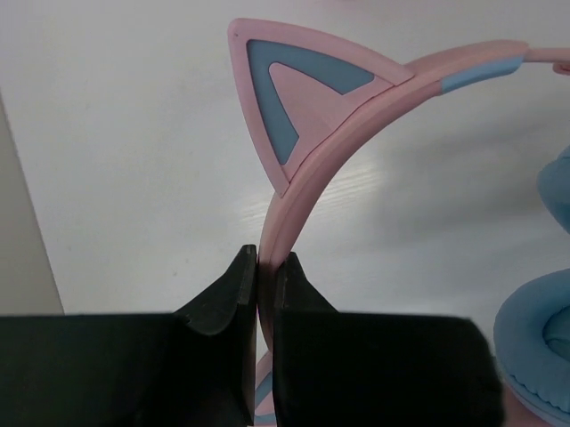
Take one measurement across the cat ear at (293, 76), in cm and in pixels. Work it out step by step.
Actual size ≈ 4.2 cm
Edge pixels: (241, 18), (338, 126)
Size in the image = √((338 - 241)² + (126 - 18)²) = 145 px
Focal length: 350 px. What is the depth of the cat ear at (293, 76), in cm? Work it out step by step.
Depth = focal length × actual size / size in the image = 350 × 4.2 / 145 = 10.1 cm
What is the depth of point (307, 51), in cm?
10.3
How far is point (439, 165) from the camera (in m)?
0.341
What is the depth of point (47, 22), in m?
0.486
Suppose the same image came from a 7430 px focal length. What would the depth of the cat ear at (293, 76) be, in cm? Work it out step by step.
Depth = focal length × actual size / size in the image = 7430 × 4.2 / 145 = 215.2 cm
